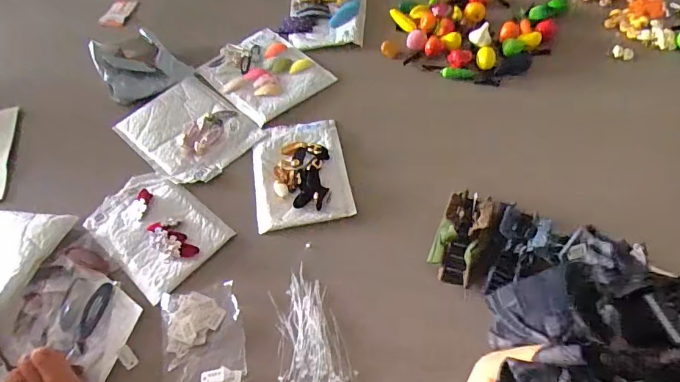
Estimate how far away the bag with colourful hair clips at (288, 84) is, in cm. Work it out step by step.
Edge pixels: (196, 68), (337, 80)
Real span ≈ 23.2 cm
Apparent span = √((337 - 196)² + (80 - 68)²) = 142 px
Focal length ≈ 440 px
Distance from the camera = focal length × real span / apparent span = 440 × 23.2 / 142 = 71.9 cm
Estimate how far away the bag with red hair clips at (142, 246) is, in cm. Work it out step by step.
Edge pixels: (120, 188), (194, 271)
Real span ≈ 14.1 cm
Apparent span = √((194 - 120)² + (271 - 188)²) = 111 px
Distance from the camera = focal length × real span / apparent span = 440 × 14.1 / 111 = 55.9 cm
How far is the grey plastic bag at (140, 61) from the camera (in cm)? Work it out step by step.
Edge pixels: (110, 96), (193, 68)
Real span ≈ 14.6 cm
Apparent span = √((193 - 110)² + (96 - 68)²) = 88 px
Distance from the camera = focal length × real span / apparent span = 440 × 14.6 / 88 = 73.0 cm
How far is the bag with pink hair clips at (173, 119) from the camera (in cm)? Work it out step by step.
Edge pixels: (149, 165), (227, 101)
Real span ≈ 15.3 cm
Apparent span = √((227 - 149)² + (165 - 101)²) = 101 px
Distance from the camera = focal length × real span / apparent span = 440 × 15.3 / 101 = 66.7 cm
